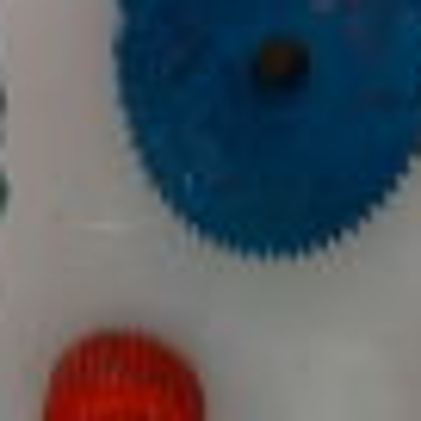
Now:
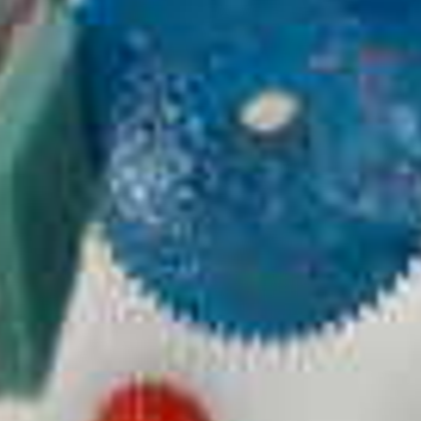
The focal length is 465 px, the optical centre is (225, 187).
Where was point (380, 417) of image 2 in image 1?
out of view
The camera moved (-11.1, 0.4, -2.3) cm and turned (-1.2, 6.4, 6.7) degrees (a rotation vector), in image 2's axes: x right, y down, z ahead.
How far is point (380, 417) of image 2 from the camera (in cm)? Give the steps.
In image 1: out of view, so can't triangulate
Depth by eye ≈ 24.6 cm
